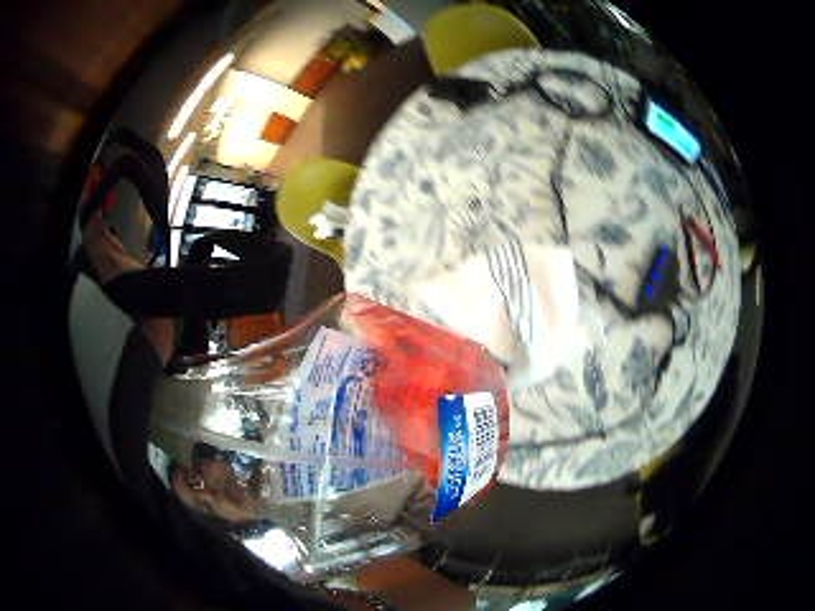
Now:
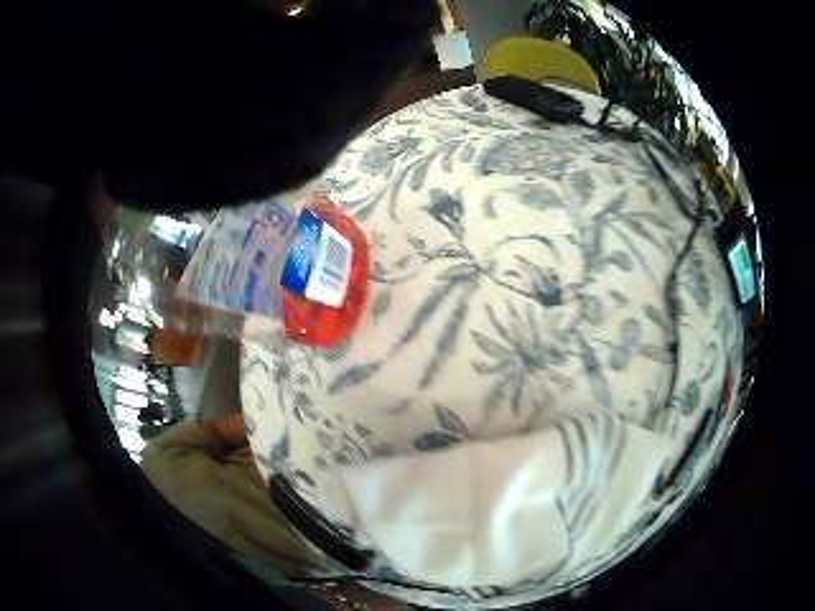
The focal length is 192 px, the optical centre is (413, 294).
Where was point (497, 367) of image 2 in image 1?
[462, 240]
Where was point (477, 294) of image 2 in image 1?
[447, 216]
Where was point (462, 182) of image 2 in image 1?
[430, 170]
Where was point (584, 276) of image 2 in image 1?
[492, 190]
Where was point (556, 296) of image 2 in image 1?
[479, 204]
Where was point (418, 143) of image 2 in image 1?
[404, 155]
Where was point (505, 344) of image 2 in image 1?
[463, 231]
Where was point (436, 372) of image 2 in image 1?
[441, 251]
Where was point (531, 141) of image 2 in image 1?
[459, 127]
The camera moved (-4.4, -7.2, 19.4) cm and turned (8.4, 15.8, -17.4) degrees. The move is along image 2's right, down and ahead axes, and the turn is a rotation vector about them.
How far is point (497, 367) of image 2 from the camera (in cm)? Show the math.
Match in image 1: (462, 240)
Lens distortion: too large to triangulate
Depth ≈ 11.1 cm
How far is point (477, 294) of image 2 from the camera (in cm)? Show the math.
Match in image 1: (447, 216)
Lens distortion: small
Corrected for the turn = (447, 216) rotated by (-8.4, -15.8, 17.4) degrees = (410, 253)
Shift in x = 410 − 477 = -67 px
Pixels from centre = 410 − 413 = -3 px
Depth = (focal length × move right − pixels from centre × move ahead) / shift = (192 × (-4.4) − (-3) × 19.4) / (-67) = (-844.8 − (-58.2)) / (-67) = -786.6 / (-67) = 11.7 cm
